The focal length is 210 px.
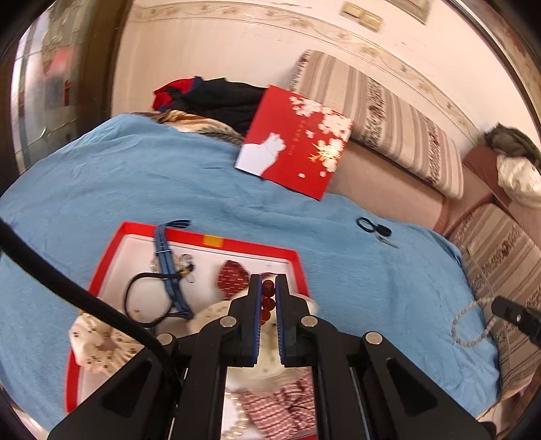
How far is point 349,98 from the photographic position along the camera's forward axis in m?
0.48

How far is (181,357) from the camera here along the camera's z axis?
0.06 meters

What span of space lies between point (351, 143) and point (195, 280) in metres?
0.55

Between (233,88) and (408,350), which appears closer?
(408,350)

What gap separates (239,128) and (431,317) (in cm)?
73.3

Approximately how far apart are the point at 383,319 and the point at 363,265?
0.389 feet

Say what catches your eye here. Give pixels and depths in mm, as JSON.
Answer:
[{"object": "red tray", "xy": [210, 241], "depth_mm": 277}]

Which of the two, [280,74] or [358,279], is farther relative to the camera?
[280,74]

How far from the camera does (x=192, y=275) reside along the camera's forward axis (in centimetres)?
24.5

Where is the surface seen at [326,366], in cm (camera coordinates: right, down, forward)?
(1.8, 4.3, 5.2)

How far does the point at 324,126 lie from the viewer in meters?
0.45

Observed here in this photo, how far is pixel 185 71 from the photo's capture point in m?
0.67

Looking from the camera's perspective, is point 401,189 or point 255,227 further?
point 401,189

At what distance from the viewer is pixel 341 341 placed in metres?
0.06

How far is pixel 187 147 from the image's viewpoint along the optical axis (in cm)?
47.3

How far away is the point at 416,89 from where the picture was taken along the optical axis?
0.57 m

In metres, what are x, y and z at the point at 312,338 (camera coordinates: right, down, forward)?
(0.016, 0.041, 0.068)

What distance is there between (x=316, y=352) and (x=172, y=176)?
16.23 inches
